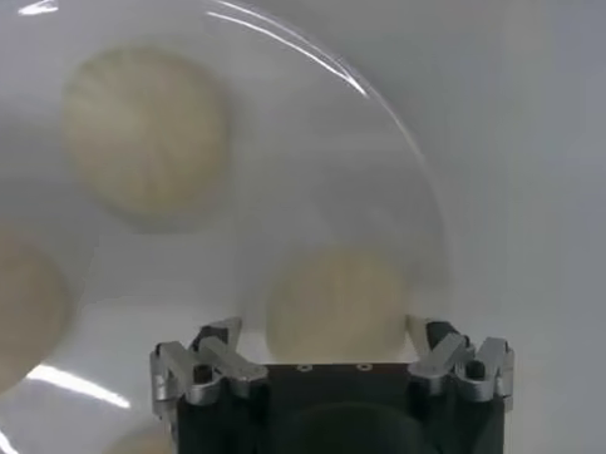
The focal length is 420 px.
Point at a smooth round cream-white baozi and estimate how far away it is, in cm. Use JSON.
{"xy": [144, 117], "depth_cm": 20.9}
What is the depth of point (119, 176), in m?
0.211
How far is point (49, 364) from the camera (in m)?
0.206
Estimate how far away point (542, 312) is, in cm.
27.5
